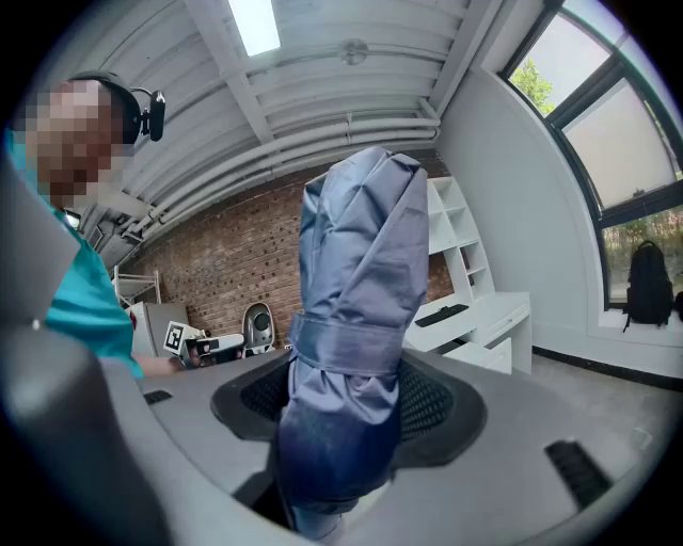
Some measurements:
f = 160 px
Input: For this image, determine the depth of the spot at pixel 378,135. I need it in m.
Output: It's 1.330 m away.
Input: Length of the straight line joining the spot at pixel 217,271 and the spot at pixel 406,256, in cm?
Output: They're about 199.9 cm apart.
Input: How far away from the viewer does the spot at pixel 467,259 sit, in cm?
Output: 143.0 cm from the camera.
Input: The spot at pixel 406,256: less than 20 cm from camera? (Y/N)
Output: Y
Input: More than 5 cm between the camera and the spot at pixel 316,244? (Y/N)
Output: Y
